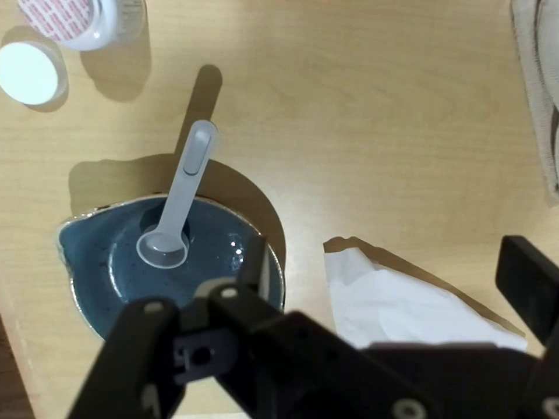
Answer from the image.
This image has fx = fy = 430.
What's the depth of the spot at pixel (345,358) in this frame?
8.3 cm
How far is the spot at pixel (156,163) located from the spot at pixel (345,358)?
31.5 cm
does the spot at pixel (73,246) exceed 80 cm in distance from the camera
no
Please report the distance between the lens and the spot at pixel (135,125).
35.6 cm
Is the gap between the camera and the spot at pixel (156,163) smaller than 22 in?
yes
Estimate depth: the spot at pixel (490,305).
42.5 cm
